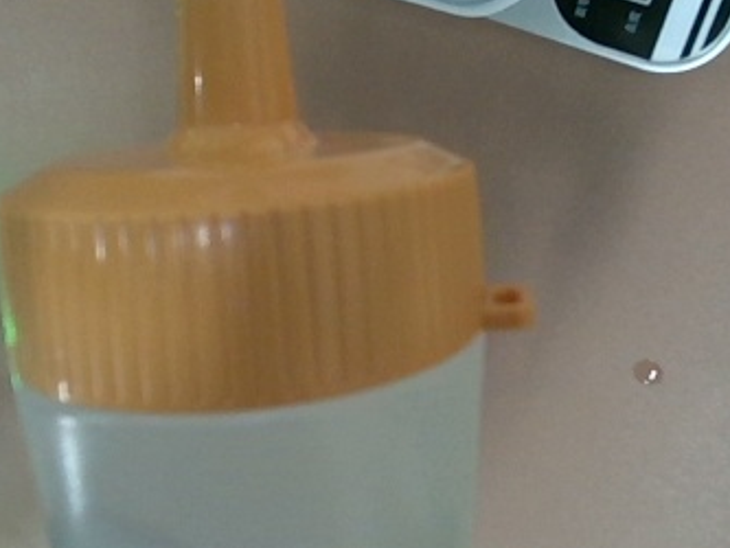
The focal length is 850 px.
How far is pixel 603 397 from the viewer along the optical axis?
33.1 cm

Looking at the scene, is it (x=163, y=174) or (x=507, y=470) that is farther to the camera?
(x=507, y=470)

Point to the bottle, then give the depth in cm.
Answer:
[246, 472], 8.0 cm

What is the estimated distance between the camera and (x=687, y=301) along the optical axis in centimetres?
29.3

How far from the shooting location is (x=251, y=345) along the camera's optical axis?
79mm

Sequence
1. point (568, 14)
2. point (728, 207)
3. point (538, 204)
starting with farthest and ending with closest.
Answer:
1. point (538, 204)
2. point (728, 207)
3. point (568, 14)

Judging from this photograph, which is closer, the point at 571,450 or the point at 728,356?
the point at 728,356

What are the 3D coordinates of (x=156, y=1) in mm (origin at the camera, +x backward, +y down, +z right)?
(-321, -105, -80)

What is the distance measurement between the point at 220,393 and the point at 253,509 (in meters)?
0.012

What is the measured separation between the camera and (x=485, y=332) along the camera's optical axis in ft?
1.064

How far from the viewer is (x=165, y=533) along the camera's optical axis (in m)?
0.081

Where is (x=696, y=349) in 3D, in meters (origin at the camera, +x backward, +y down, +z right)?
(-0.302, 0.027, 0.118)

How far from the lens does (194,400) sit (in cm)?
7.8

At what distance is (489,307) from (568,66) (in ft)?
0.311

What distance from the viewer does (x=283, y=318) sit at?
81 millimetres

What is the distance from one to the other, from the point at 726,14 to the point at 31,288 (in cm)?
19.9

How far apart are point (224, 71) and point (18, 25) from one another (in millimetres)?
199

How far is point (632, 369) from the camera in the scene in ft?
1.045
